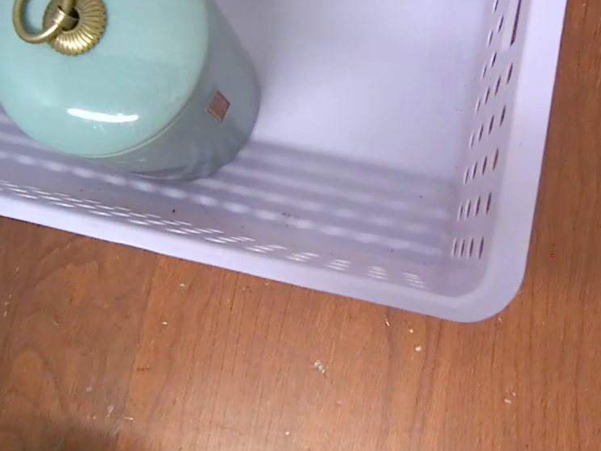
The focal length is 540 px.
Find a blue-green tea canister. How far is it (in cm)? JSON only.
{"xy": [119, 66], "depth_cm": 17.6}
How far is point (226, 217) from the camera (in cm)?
26.1
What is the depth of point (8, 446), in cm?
25.5
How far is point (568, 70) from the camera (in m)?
0.261
